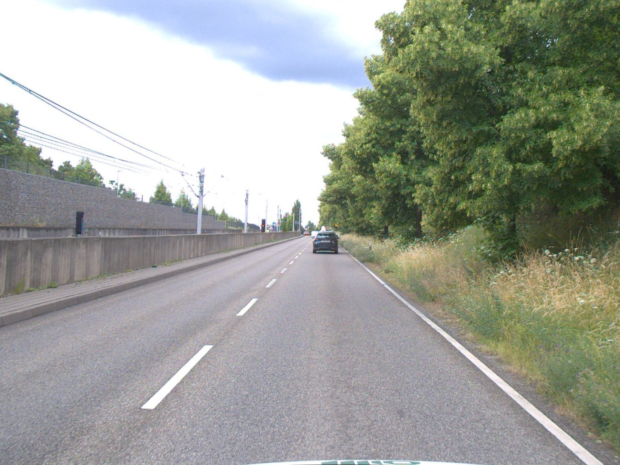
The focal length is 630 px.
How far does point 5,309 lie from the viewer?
10.7 meters

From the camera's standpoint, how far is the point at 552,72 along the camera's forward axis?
1196 centimetres

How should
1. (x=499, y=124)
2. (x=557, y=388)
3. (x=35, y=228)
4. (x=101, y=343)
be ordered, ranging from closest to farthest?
(x=557, y=388), (x=101, y=343), (x=499, y=124), (x=35, y=228)

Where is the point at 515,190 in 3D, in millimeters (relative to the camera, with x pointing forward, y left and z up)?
(12255, -4074, 801)

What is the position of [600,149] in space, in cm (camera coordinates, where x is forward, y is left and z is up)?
(1099, -520, 141)

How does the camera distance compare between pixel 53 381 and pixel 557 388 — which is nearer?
pixel 557 388

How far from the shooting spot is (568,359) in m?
5.59

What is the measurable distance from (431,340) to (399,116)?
20.1 meters

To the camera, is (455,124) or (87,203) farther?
(87,203)

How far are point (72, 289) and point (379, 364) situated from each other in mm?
9108

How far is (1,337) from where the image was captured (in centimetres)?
907

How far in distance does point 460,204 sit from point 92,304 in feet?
29.2

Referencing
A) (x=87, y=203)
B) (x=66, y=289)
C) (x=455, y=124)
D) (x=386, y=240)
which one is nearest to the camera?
(x=455, y=124)

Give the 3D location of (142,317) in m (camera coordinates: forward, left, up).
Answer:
(11.08, 2.92, -1.42)

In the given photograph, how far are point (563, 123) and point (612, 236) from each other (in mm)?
3183

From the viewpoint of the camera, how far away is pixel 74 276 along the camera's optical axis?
15.2 metres

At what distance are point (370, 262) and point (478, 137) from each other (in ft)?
53.6

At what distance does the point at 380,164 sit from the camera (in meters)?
26.1

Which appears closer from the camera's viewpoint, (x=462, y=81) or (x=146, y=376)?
(x=146, y=376)

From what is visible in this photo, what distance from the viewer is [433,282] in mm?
14275

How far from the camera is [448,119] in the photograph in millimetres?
12830

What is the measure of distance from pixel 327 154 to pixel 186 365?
51.2 meters

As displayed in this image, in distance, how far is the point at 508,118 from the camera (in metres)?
11.5
